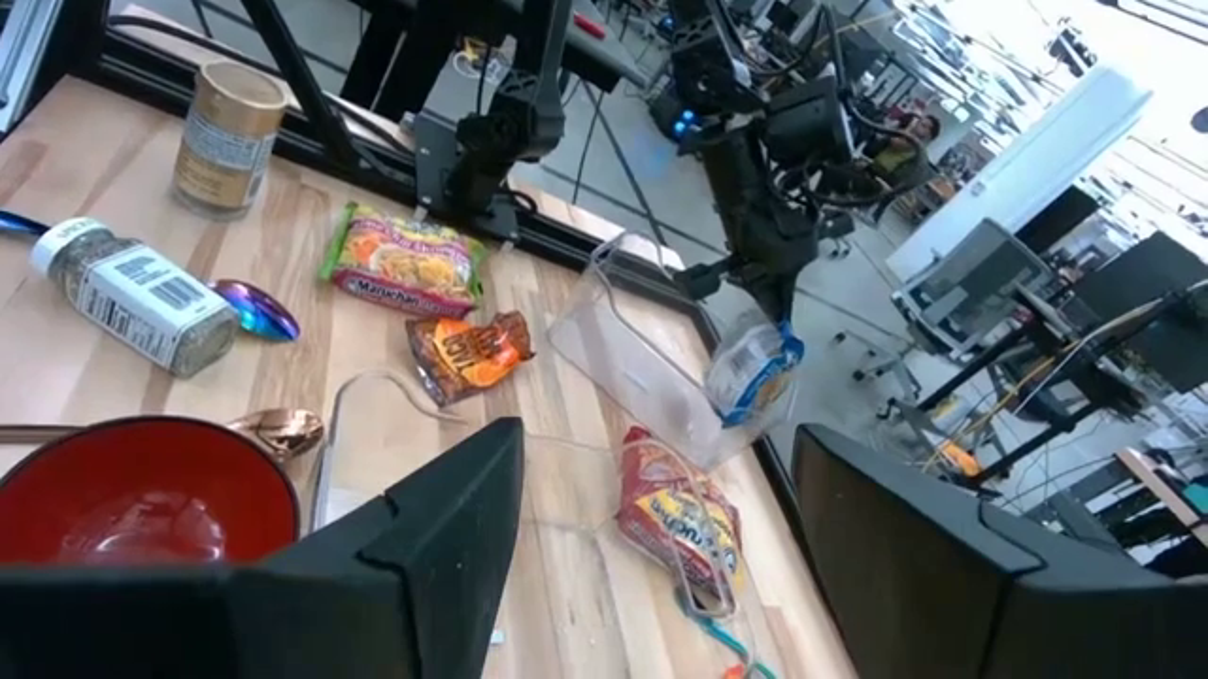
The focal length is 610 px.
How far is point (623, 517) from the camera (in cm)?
51.4
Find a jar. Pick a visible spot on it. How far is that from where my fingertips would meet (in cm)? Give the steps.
Where the fingertips would meet: pixel (663, 446), depth ~ 10.9 cm
Jar: pixel (127, 289), depth ~ 36.1 cm
Forward = object depth - fingertip depth = 36.1 - 10.9 = 25.2 cm
Right of the fingertips ~ -29.4 cm
Down from the fingertips ~ -5.0 cm
Straight-line distance = sqrt(forward**2 + right**2 + down**2) = sqrt(25.2**2 + (-29.4)**2 + (-5.0)**2) = 39.0 cm
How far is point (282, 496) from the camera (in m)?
0.31
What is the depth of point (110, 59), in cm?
53.4
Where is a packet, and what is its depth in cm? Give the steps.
Pixel: (467, 355)
Edge pixels: (463, 321), (486, 389)
Apparent size = sqrt((486 - 463)**2 + (389 - 321)**2) = 72 px
True size ~ 6.5 cm
Distance from the camera = focal length * true size / apparent size = 610 * 6.5 / 72 = 55.1 cm
